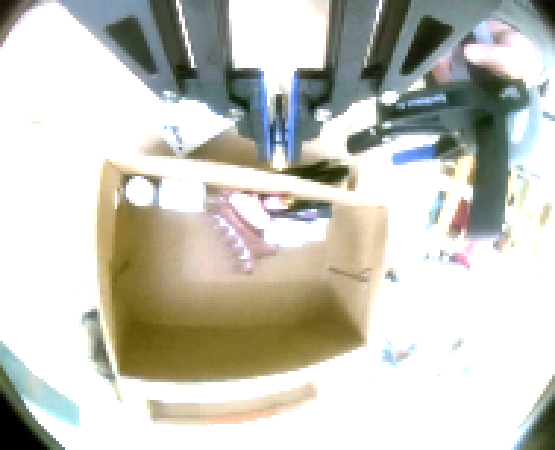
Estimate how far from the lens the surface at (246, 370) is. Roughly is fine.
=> The surface at (246, 370) sits about 16 centimetres away.
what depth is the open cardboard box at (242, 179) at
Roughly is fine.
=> About 18 centimetres.
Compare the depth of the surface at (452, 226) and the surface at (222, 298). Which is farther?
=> The surface at (452, 226) is further away.
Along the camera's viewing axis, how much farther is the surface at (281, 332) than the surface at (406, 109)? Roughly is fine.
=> Roughly 13 centimetres farther from the camera.
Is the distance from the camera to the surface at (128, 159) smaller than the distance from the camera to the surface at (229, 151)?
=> yes
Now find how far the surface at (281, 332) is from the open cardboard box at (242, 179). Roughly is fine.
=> The distance is about 20 centimetres.
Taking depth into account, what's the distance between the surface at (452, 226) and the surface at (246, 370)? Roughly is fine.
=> Roughly 196 centimetres in a straight line.
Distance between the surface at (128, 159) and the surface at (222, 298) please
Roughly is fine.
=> My estimate is 19 centimetres.
